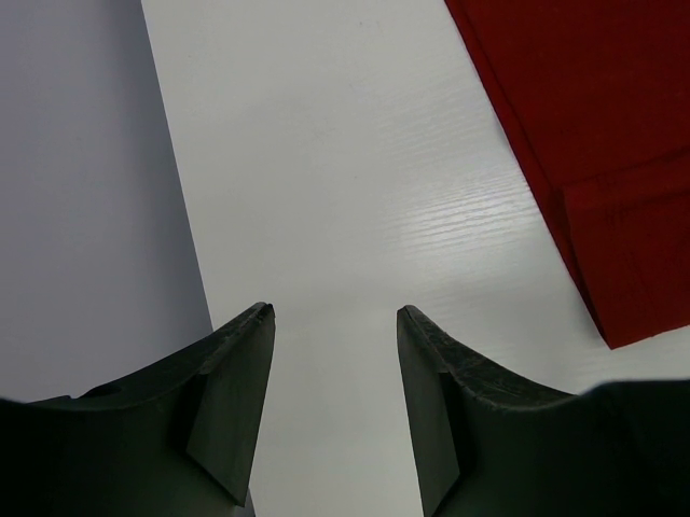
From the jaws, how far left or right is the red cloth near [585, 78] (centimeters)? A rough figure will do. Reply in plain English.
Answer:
Lining my fingers up with the red cloth near [585, 78] takes a sideways move of 14 centimeters to the right.
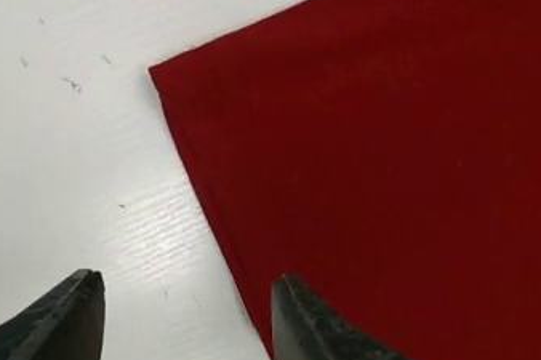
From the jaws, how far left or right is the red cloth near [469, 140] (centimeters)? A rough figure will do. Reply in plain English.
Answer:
Lining my fingers up with the red cloth near [469, 140] takes a sideways move of 12 centimeters to the right.
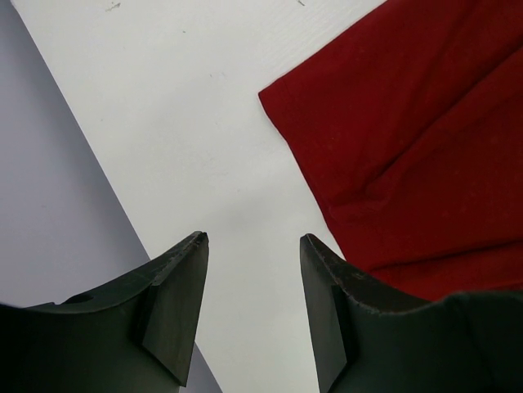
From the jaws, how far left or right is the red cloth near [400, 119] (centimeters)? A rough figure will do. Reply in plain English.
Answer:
Lining my fingers up with the red cloth near [400, 119] takes a sideways move of 10 centimeters to the right.
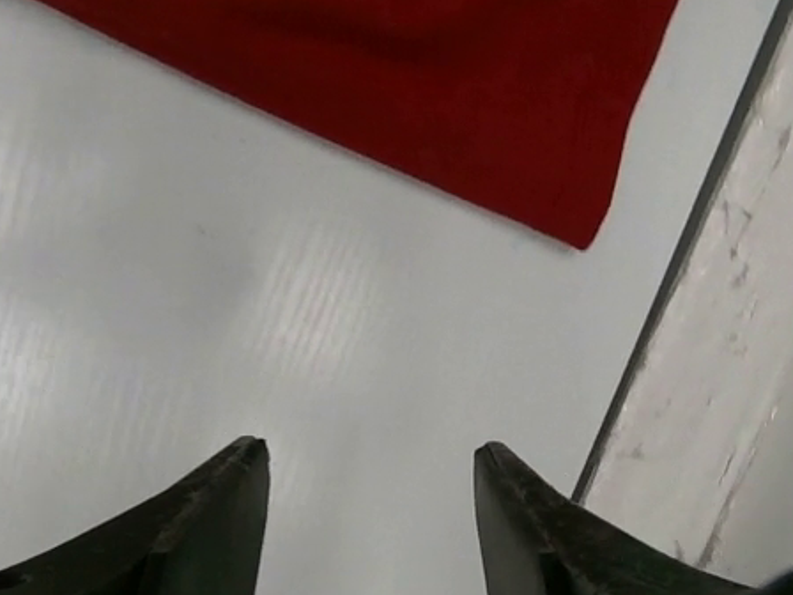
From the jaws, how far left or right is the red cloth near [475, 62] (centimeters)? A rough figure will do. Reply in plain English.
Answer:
Lining my fingers up with the red cloth near [475, 62] takes a sideways move of 3 centimeters to the right.
